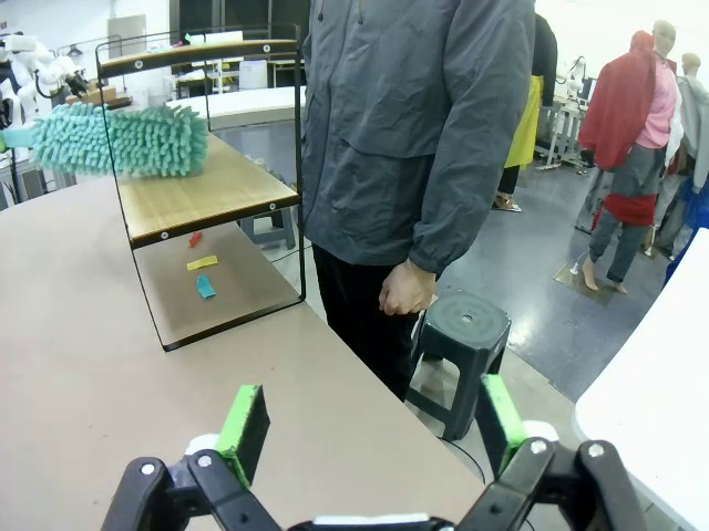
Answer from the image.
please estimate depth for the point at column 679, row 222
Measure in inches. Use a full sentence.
Looking through the camera, the point at column 679, row 222 is about 96.9 inches away.
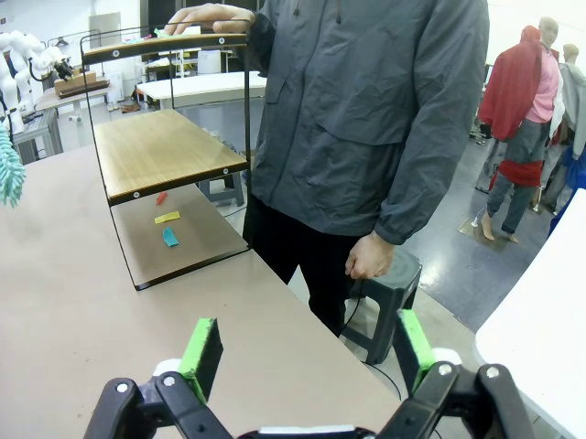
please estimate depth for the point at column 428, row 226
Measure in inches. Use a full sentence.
Looking through the camera, the point at column 428, row 226 is about 90.0 inches away.
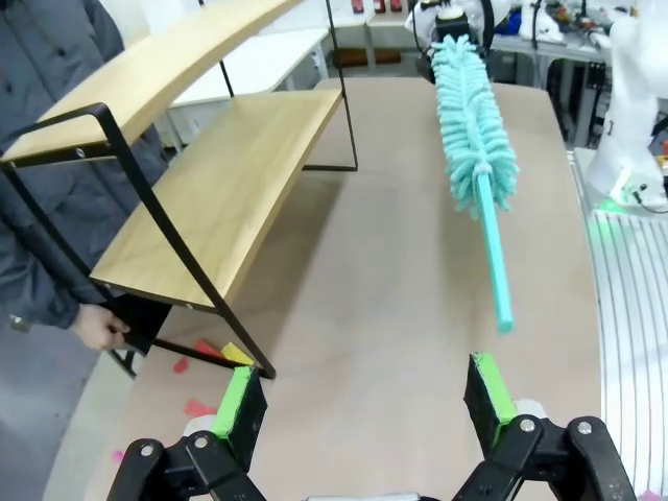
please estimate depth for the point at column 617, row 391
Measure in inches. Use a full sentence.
Looking through the camera, the point at column 617, row 391 is about 18.1 inches away.
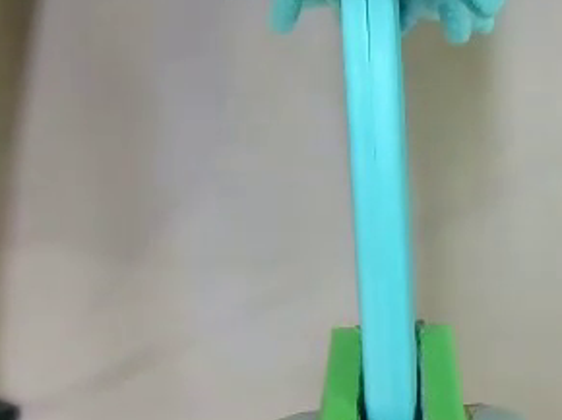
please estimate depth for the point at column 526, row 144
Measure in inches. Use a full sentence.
Looking through the camera, the point at column 526, row 144 is about 12.1 inches away.
